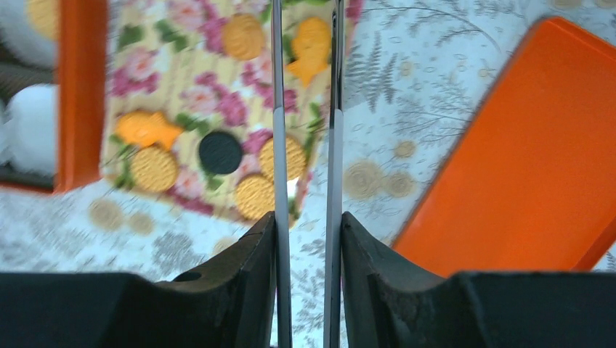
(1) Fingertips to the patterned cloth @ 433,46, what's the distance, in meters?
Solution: Distance is 0.247 meters.
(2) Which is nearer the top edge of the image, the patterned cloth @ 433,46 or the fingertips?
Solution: The patterned cloth @ 433,46 is nearer the top of the image than the fingertips.
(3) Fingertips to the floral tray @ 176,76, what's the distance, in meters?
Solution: Distance is 0.241 meters.
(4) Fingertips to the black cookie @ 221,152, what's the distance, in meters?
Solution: Distance is 0.196 meters.
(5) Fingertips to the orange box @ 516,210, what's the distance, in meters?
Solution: Distance is 0.299 meters.
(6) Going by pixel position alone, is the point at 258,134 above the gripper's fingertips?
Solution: Yes.
